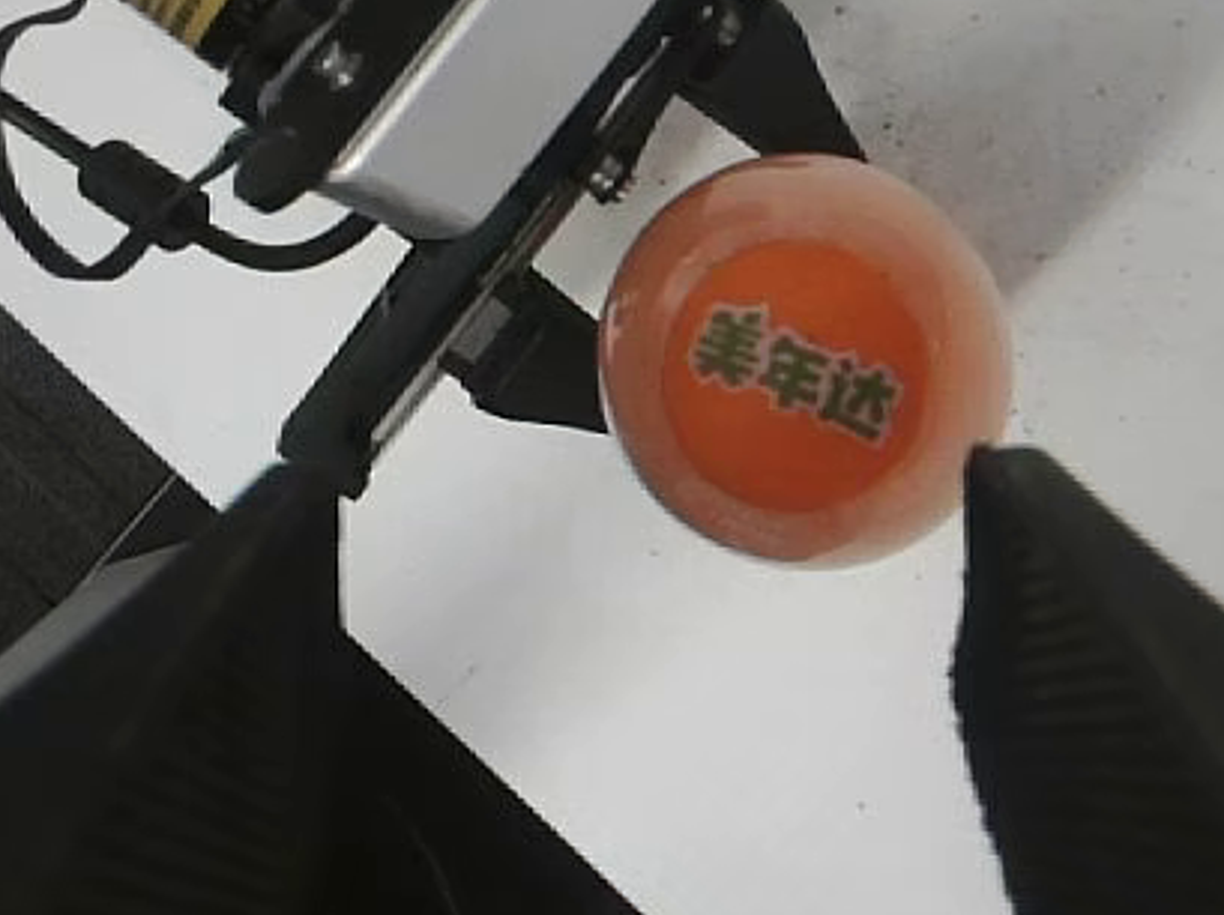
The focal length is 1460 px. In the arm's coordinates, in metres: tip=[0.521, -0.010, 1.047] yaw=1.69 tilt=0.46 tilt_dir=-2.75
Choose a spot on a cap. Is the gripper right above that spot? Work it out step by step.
Cap: pixel (812, 357)
Going straight down, the gripper lands at: (693, 505)
Gap right in the picture ≈ 0.013 m
Gap up in the picture ≈ 0.016 m
Picture right, in the arm's axes = (cos(yaw), sin(yaw)) = (cos(1.69), sin(1.69)) = (-0.119, 0.993)
Picture up, in the arm's axes = (-sin(yaw), cos(yaw)) = (-0.993, -0.119)
Move = gap right × picture right + gap up × picture up = 0.013 × (-0.119, 0.993) + 0.016 × (-0.993, -0.119) = (-0.017, 0.011) m
Target = tip + move = (0.521, -0.010) + (-0.017, 0.011) = (0.504, 0.001) m
Length of the move = √((-0.017)² + 0.011²) = 0.02025 m
Lined up (within 0.02 m)? 0.02025 ≥ 0.02, so no
